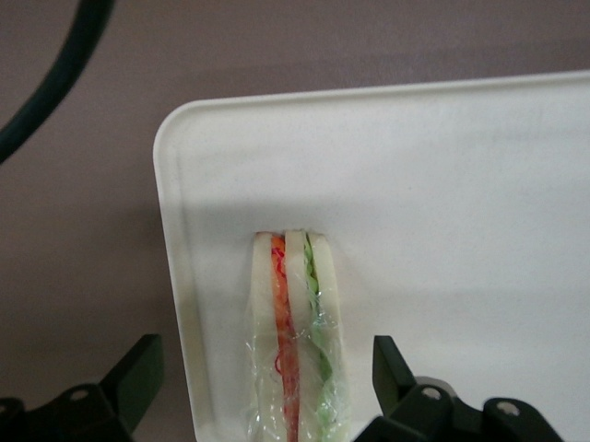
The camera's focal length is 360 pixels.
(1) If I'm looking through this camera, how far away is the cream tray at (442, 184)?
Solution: Somewhere near 22.2 centimetres.
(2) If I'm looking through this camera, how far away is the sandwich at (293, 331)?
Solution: Somewhere near 19.9 centimetres.
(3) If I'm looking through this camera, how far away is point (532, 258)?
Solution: Somewhere near 22.8 centimetres.
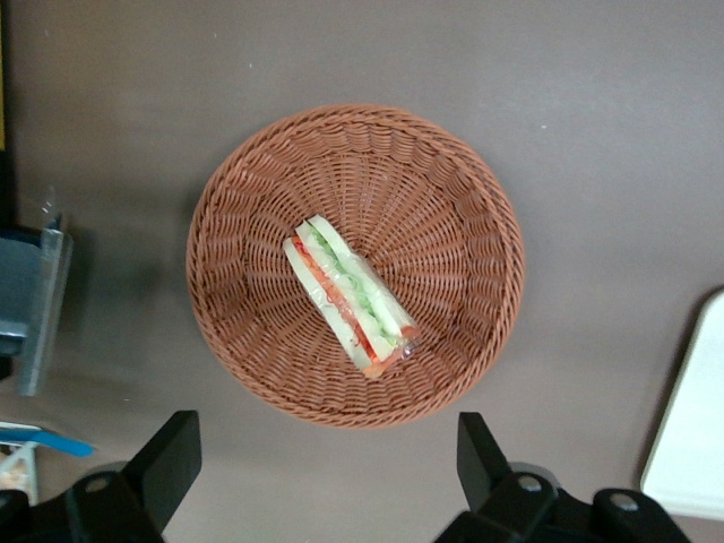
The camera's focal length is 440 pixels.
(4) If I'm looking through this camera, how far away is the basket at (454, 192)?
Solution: Somewhere near 38.6 centimetres.
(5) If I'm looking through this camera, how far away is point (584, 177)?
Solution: Somewhere near 40.1 centimetres.
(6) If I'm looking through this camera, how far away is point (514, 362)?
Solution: Somewhere near 45.7 centimetres.
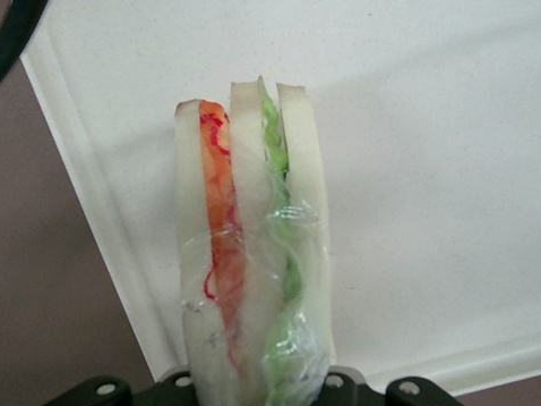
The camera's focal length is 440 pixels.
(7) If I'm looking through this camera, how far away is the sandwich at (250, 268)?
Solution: Somewhere near 10.8 centimetres.
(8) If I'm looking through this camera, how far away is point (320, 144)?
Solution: Somewhere near 21.8 centimetres.
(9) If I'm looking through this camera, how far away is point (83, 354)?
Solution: Somewhere near 25.5 centimetres.
